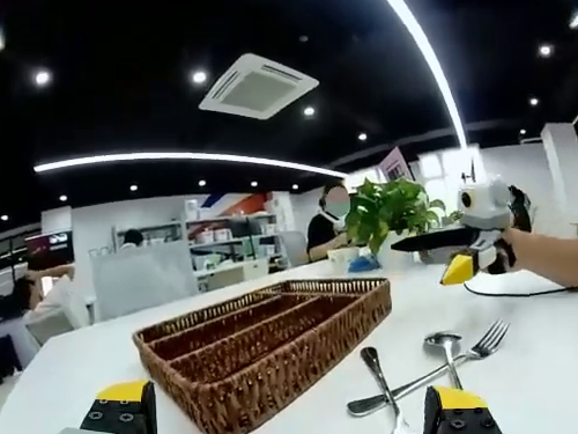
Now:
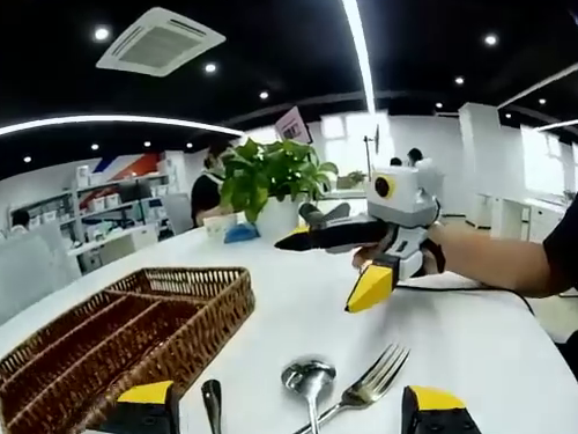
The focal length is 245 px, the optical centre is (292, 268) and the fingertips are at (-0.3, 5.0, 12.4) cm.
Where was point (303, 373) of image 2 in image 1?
[439, 337]
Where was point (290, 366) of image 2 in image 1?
[429, 335]
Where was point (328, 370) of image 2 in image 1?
[456, 336]
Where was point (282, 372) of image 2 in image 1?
[425, 338]
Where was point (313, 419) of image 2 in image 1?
[450, 359]
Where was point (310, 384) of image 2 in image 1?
[445, 342]
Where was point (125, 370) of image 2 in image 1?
[288, 341]
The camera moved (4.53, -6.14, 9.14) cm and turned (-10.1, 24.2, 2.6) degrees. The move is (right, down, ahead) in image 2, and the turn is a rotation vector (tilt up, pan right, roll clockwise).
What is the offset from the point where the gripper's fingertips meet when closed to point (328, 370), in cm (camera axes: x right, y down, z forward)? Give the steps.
Match in image 1: (456, 336)
Lens distortion: large, but it mostly cancels out here
Without the rotation = (456, 336) rotated by (10.1, -24.2, -2.6) degrees = (332, 280)
Shift in y = 280 - 370 = -90 px
Pixels from centre = 280 - 268 = 12 px
Depth = (focal length · move down - pixels from centre · move ahead) / shift = (245 · (-6.14) - 12 · 9.14) / (-90) = (-1504.3 - 109.68) / (-90) = -1613.98 / (-90) = 17.9 cm
Right of the camera ≈ 2.8 cm
Down from the camera ≈ 8.1 cm
From the fingertips = (right, down, depth) - fingertips = (2.8, 8.1, 17.9) - (-0.3, 5.0, 12.4) = (3.1, 3.1, 5.5) cm
Between the fingers? no
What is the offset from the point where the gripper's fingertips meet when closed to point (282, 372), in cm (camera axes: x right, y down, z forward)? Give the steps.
Match in image 1: (425, 338)
Lens distortion: large, but it mostly cancels out here
Without the rotation = (425, 338) rotated by (10.1, -24.2, -2.6) degrees = (310, 284)
Shift in y = 284 - 372 = -88 px
Pixels from centre = 284 - 268 = 16 px
Depth = (focal length · move down - pixels from centre · move ahead) / shift = (245 · (-6.14) - 16 · 9.14) / (-88) = (-1504.3 - 146.24) / (-88) = -1650.54 / (-88) = 18.8 cm
Right of the camera ≈ -0.8 cm
Down from the camera ≈ 8.5 cm
From the fingertips = (right, down, depth) - fingertips = (-0.8, 8.5, 18.8) - (-0.3, 5.0, 12.4) = (-0.5, 3.5, 6.4) cm
Between the fingers? no
